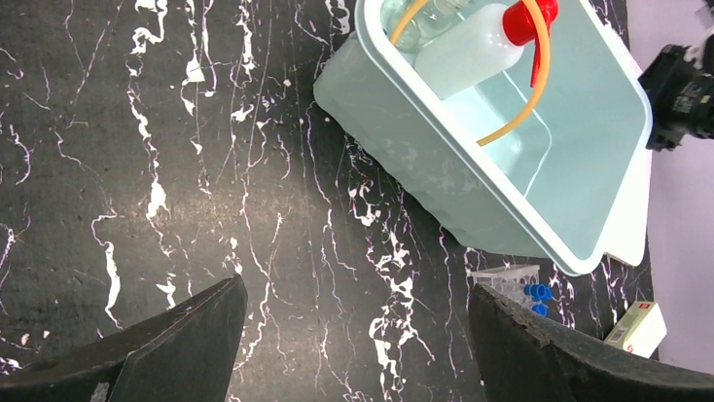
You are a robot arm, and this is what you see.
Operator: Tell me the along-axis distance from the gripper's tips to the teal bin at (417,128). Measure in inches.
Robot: Approximately 7.1 inches.
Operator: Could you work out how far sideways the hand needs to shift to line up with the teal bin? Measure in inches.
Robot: Right: 1.8 inches.
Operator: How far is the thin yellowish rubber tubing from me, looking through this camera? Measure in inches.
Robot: Approximately 13.1 inches.
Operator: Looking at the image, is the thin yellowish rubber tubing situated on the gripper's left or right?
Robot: Right.
